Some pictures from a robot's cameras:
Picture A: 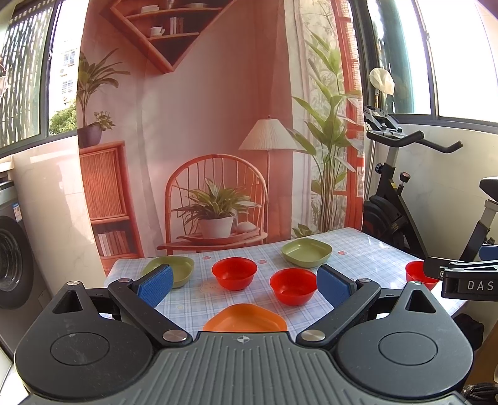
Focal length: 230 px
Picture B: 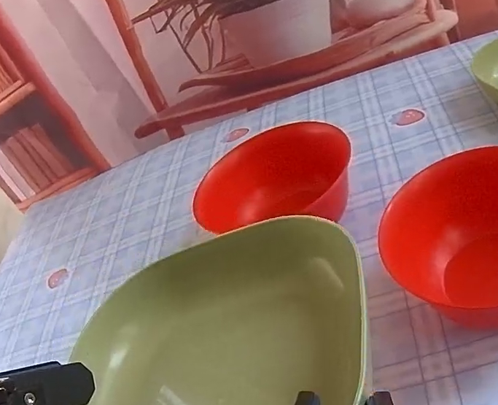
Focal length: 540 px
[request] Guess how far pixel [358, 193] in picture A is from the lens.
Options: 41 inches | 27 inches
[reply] 41 inches
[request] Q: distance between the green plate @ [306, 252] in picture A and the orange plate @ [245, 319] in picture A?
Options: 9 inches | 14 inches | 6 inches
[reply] 14 inches
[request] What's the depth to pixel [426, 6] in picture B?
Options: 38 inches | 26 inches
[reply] 26 inches
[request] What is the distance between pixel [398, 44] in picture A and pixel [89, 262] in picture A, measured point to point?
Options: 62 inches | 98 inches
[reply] 98 inches
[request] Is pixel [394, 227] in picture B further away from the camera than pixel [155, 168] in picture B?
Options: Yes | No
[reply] No
